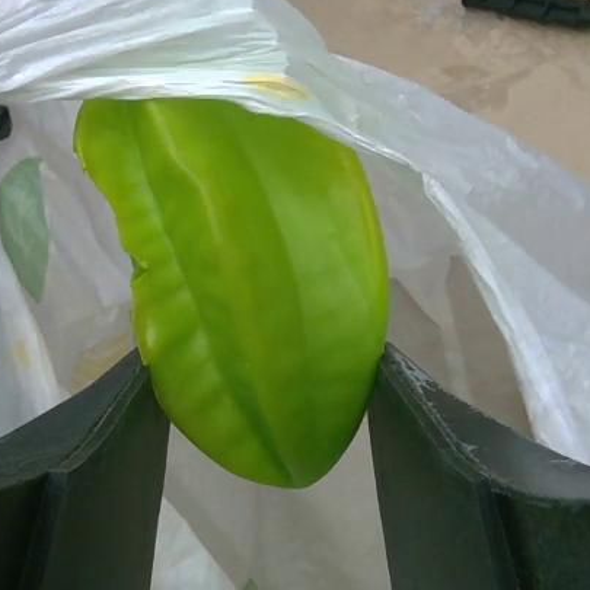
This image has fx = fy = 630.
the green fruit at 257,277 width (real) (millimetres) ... 50
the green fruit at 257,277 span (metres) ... 0.08
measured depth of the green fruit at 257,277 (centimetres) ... 11
